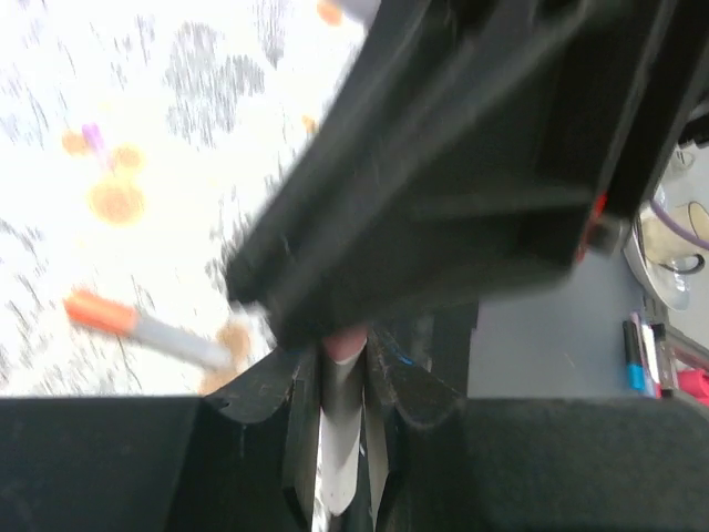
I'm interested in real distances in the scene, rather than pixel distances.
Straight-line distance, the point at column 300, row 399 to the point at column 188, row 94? 401 mm.
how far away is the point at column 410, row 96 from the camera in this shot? 97 mm.
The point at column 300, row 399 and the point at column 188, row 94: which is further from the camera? The point at column 188, row 94.
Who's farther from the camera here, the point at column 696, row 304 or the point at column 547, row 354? The point at column 696, row 304.
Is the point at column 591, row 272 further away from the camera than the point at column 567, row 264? Yes.
